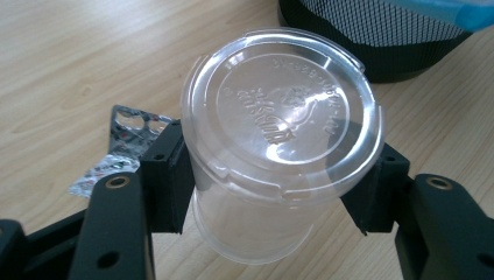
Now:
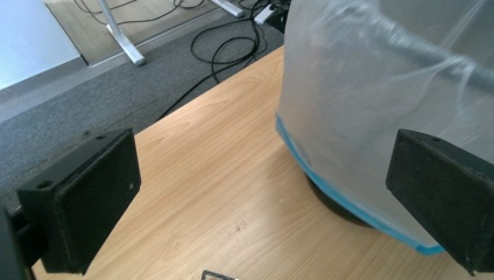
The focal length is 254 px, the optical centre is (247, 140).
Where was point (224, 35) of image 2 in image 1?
out of view
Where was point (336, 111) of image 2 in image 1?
out of view
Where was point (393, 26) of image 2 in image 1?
out of view
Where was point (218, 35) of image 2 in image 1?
out of view
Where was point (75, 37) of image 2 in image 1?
out of view
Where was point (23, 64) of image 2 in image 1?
out of view
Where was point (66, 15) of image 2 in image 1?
out of view
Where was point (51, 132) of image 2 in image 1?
out of view
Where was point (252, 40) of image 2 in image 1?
out of view
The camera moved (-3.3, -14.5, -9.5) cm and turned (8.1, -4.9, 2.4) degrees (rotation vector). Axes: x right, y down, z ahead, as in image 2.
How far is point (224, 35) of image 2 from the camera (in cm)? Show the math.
Same point in image 1: out of view, so can't triangulate
Depth by eye: about 164.9 cm
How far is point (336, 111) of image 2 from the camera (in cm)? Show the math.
Same point in image 1: out of view, so can't triangulate
Depth by eye: about 17.7 cm
